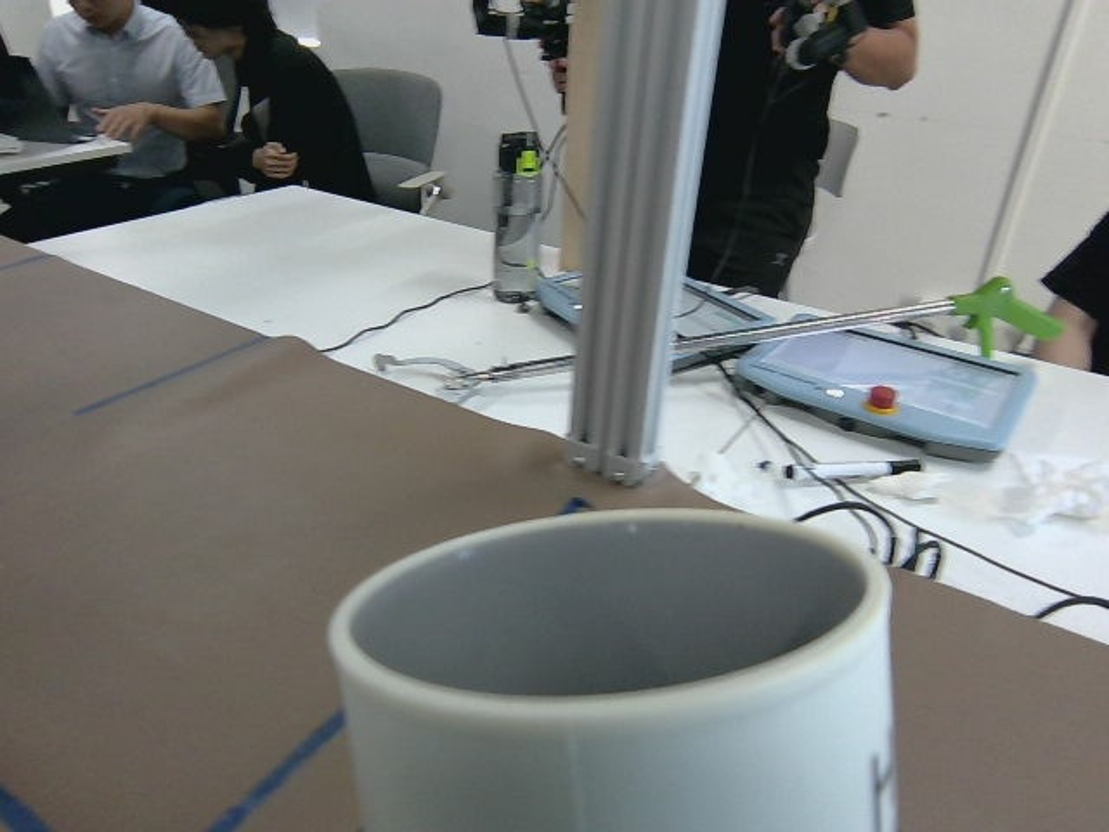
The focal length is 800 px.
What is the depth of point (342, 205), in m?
1.604
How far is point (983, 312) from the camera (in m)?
0.979
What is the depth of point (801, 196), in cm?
149.5
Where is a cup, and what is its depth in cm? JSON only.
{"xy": [652, 668], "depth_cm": 15.9}
